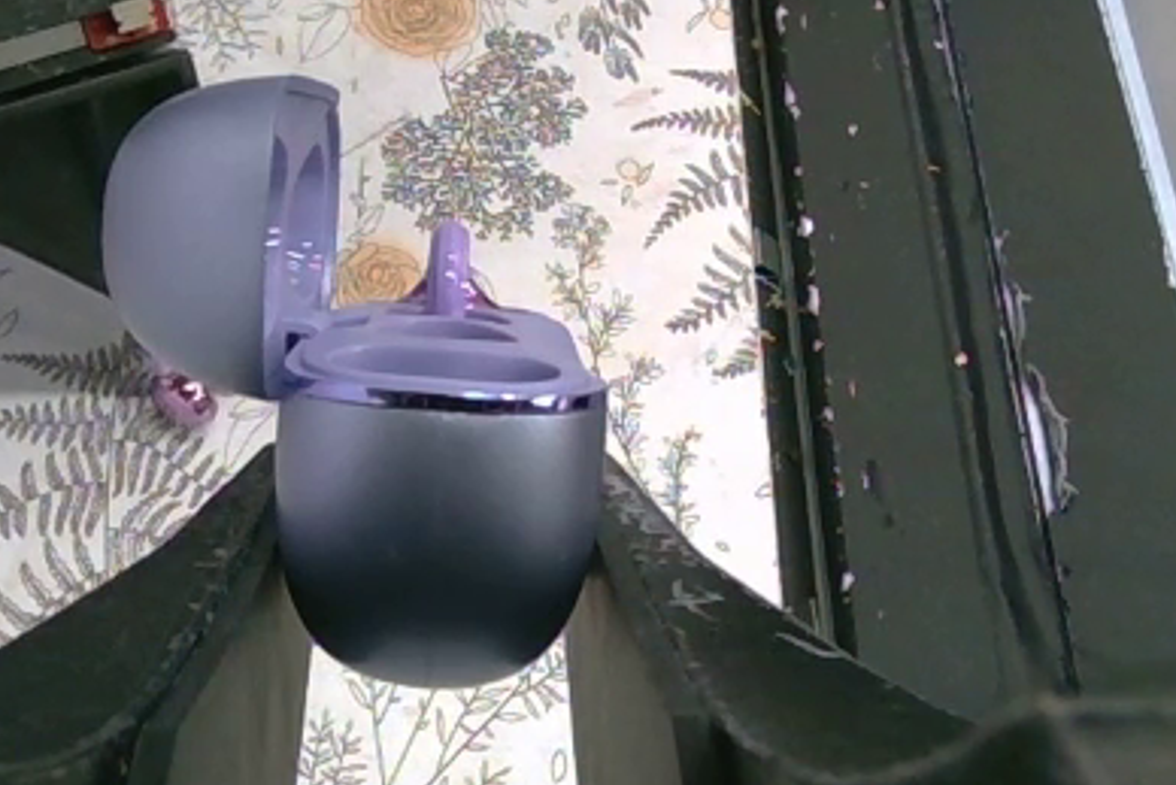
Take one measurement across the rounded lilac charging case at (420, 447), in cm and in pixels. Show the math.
Physical size ≈ 5.2 cm
Edge pixels: (206, 89), (541, 649)
Apparent size = √((541 - 206)² + (649 - 89)²) = 653 px
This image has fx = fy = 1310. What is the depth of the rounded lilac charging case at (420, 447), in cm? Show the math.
Distance from the camera = focal length × physical size / apparent size = 1310 × 5.2 / 653 = 10.4 cm
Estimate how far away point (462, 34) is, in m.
0.433
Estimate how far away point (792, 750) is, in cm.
6.6
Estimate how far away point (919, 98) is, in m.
0.436
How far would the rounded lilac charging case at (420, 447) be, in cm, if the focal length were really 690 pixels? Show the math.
Distance from the camera = focal length × physical size / apparent size = 690 × 5.2 / 653 = 5.5 cm
